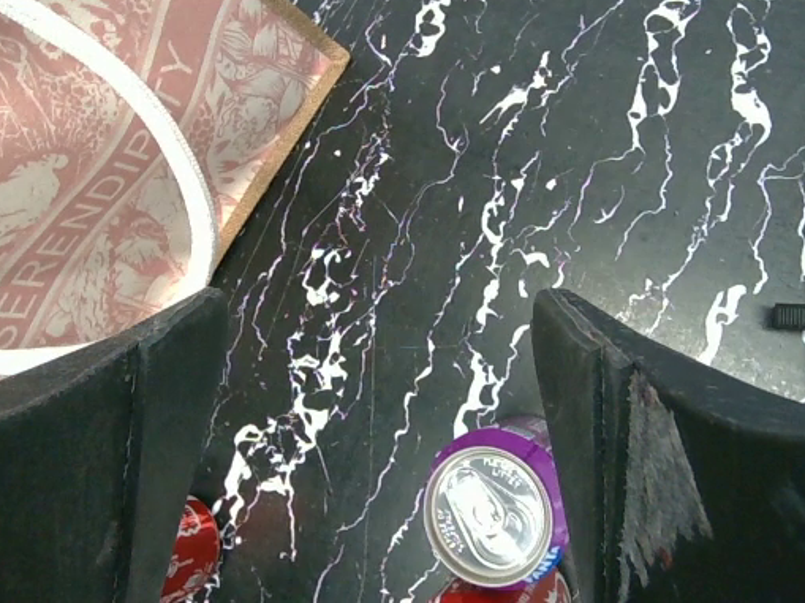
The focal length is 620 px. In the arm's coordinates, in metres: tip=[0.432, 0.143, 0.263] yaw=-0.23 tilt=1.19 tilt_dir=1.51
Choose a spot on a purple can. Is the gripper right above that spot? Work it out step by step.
Purple can: at (495, 523)
Spot straight below the gripper: (543, 361)
Offset right in the picture ≈ -0.006 m
Offset up in the picture ≈ -0.071 m
Picture right, in the arm's axes = (cos(yaw), sin(yaw)) = (cos(-0.23), sin(-0.23)) = (0.974, -0.228)
Picture up, in the arm's axes = (-sin(yaw), cos(yaw)) = (0.228, 0.974)
Move = offset right · picture right + offset up · picture up = -0.006 · (0.974, -0.228) + (-0.071) · (0.228, 0.974) = (-0.022, -0.068) m
New position = tip + move = (0.432, 0.143) + (-0.022, -0.068) = (0.410, 0.075) m
Distance to move = √((-0.022)² + (-0.068)²) = 0.071 m
Lined up (within 0.02 m)? 0.071 ≥ 0.02, so no
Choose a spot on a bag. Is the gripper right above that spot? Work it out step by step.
Bag: at (116, 84)
Spot straight below the gripper: (543, 361)
Offset right in the picture ≈ -0.144 m
Offset up in the picture ≈ 0.108 m
Picture right, in the arm's axes = (cos(yaw), sin(yaw)) = (cos(-0.23), sin(-0.23)) = (0.974, -0.228)
Picture up, in the arm's axes = (-sin(yaw), cos(yaw)) = (0.228, 0.974)
Move = offset right · picture right + offset up · picture up = -0.144 · (0.974, -0.228) + 0.108 · (0.228, 0.974) = (-0.116, 0.138) m
New position = tip + move = (0.432, 0.143) + (-0.116, 0.138) = (0.316, 0.281) m
Distance to move = √((-0.116)² + 0.138²) = 0.180 m
Lined up (within 0.02 m)? 0.180 ≥ 0.02, so no
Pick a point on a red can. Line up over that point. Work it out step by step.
Red can: at (196, 548)
Spot straight below the gripper: (543, 361)
Offset right in the picture ≈ -0.221 m
Offset up in the picture ≈ -0.112 m
Picture right, in the arm's axes = (cos(yaw), sin(yaw)) = (cos(-0.23), sin(-0.23)) = (0.974, -0.228)
Picture up, in the arm's axes = (-sin(yaw), cos(yaw)) = (0.228, 0.974)
Move = offset right · picture right + offset up · picture up = -0.221 · (0.974, -0.228) + (-0.112) · (0.228, 0.974) = (-0.241, -0.059) m
New position = tip + move = (0.432, 0.143) + (-0.241, -0.059) = (0.191, 0.084) m
Distance to move = √((-0.241)² + (-0.059)²) = 0.248 m
Lined up already (within 0.02 m)? 0.248 ≥ 0.02, so no
